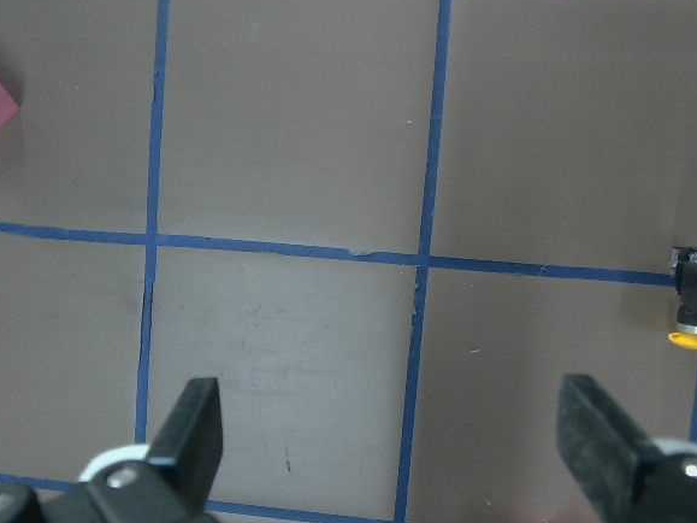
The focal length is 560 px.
1. Estimate the camera's range to point [438, 287]. (Unit: millimetres) Roughly is fine. Leave out the unit.
474
2. Estimate the camera's range to point [317, 519]. (Unit: millimetres) Roughly is fine. Leave out the unit.
502
3. the depth at point [119, 489]? (Unit: millimetres) Roughly is fine. Leave out the unit.
95
4. Does point [391, 194] fall at a range of less than 300mm from the camera? Answer yes or no.
No
5. What distance is point [171, 280] from the camera at? (Unit: millimetres) Roughly is fine. Leave out the unit.
491
